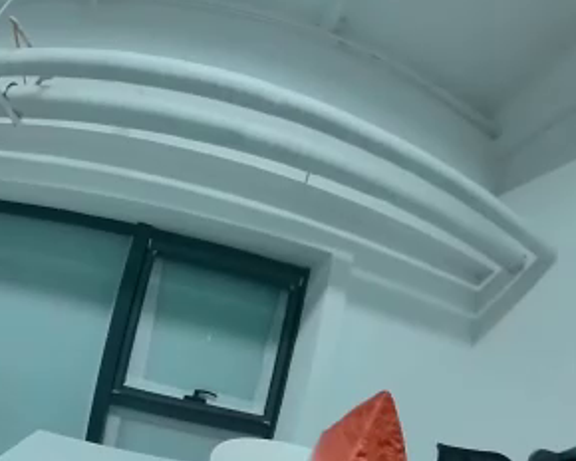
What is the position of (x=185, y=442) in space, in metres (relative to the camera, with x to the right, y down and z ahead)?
(-0.489, 1.048, 1.183)

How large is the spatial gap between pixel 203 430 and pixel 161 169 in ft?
4.299

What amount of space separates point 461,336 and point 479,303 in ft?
0.800

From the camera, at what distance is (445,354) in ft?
5.035

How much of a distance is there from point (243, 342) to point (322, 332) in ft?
1.480

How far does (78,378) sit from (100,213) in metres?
0.877

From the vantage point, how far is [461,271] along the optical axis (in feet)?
5.734

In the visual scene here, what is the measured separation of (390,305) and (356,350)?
309 millimetres

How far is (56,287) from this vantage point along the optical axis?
1264 millimetres

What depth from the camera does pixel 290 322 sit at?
1.539 meters

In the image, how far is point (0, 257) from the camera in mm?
1219

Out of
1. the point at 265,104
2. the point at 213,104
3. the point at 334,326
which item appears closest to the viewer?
the point at 265,104

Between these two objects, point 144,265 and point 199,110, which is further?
point 144,265

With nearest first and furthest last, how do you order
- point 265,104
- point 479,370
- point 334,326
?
point 265,104 → point 334,326 → point 479,370

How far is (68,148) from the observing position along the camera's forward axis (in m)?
1.237

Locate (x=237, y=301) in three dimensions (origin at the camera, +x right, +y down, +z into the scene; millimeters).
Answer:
(-261, 363, 1547)

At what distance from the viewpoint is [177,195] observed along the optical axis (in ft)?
4.318

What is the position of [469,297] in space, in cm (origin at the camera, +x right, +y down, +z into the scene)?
(110.0, 32.4, 173.6)

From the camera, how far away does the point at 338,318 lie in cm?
133.7

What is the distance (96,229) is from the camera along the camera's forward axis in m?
1.442

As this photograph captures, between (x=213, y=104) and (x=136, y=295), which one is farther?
(x=136, y=295)

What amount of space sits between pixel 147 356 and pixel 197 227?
2.301 feet
